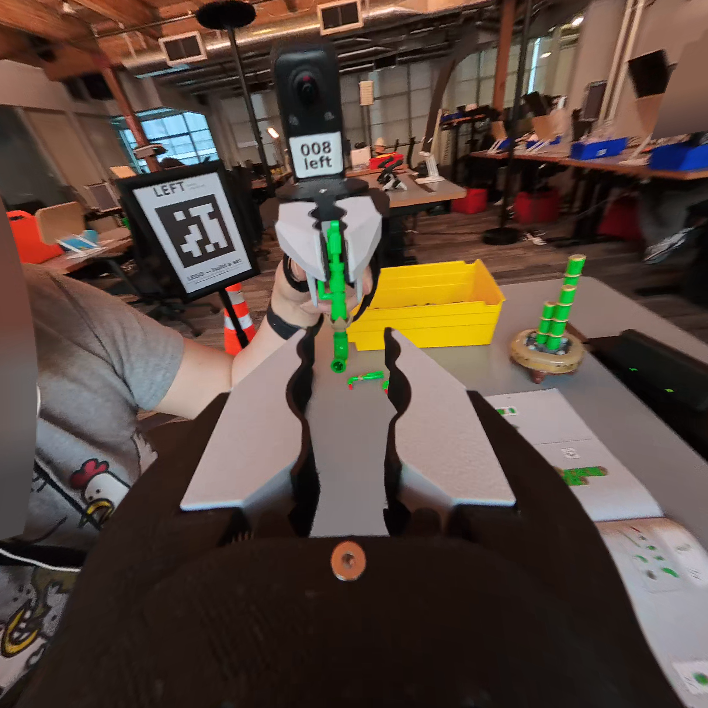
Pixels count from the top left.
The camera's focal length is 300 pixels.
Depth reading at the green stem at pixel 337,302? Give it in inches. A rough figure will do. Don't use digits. six inches
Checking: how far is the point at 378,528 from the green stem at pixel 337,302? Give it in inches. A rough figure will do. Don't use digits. twelve inches
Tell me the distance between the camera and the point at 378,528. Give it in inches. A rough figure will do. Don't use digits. thirteen inches
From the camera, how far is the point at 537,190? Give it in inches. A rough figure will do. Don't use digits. one hundred thirty-seven inches
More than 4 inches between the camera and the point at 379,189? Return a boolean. true
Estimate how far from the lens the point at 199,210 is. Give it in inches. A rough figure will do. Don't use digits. thirty inches
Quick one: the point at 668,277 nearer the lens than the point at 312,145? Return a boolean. false
